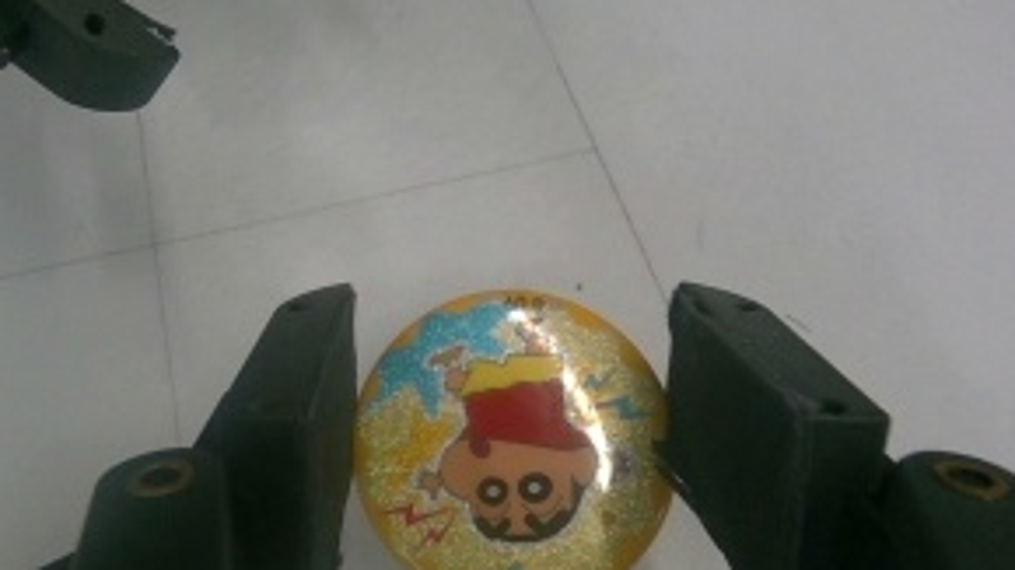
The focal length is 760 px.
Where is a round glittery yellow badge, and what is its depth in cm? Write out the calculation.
Position in the image: (512, 487)
Opposite edges: (355, 462), (658, 440)
Size in the image = √((658 − 355)² + (462 − 440)²) = 304 px
Actual size ≈ 3.4 cm
Distance = focal length × actual size ÷ size in the image = 760 × 3.4 ÷ 304 = 8.5 cm
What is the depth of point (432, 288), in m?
0.14
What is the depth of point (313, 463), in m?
0.07
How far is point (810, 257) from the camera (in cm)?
14.9
